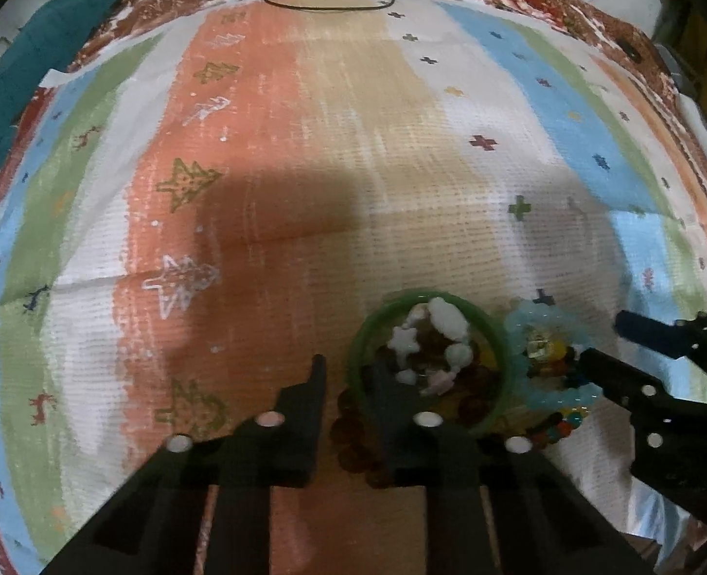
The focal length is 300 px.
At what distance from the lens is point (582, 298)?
143 millimetres

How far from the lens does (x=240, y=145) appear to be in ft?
0.540

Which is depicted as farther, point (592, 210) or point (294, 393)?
point (592, 210)

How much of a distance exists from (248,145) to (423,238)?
0.121 meters

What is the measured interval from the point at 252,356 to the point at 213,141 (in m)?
0.141

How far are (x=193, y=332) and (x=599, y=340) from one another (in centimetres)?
22.9

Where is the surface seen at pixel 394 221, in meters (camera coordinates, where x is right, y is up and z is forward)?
(0.021, 0.034, 0.151)

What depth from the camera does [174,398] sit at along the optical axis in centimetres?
11.6

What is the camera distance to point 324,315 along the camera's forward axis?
0.137 metres

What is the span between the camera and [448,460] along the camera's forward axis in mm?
60

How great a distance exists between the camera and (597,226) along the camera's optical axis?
0.152 m

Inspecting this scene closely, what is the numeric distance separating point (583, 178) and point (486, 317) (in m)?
0.164

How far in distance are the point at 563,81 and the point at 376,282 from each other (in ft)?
1.214

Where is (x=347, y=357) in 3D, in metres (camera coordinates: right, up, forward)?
(-0.002, -0.031, 0.130)

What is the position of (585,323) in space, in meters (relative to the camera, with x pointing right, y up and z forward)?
(0.140, -0.021, 0.139)

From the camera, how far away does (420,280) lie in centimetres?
14.4

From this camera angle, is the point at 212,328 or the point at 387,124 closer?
the point at 212,328

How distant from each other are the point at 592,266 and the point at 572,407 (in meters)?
0.090

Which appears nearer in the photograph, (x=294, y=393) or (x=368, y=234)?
(x=294, y=393)

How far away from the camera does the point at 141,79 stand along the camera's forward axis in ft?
0.641

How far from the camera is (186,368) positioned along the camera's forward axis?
122 millimetres

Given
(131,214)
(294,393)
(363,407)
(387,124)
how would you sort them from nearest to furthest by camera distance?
(294,393), (363,407), (131,214), (387,124)

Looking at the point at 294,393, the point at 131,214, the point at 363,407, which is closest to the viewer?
the point at 294,393
